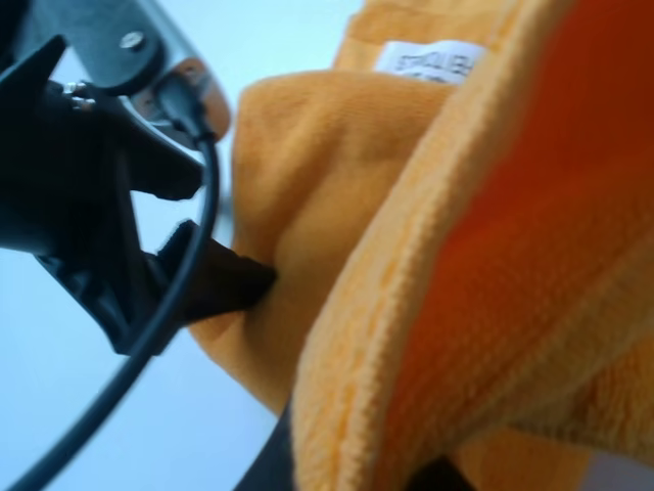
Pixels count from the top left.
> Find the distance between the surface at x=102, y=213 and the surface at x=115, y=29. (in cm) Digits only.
7.5
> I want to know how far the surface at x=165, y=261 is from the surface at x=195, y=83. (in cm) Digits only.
8.5
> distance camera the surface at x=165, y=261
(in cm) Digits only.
25.3
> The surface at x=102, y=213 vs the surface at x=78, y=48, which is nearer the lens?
surface at x=78, y=48
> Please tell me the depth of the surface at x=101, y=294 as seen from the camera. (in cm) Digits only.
24.2
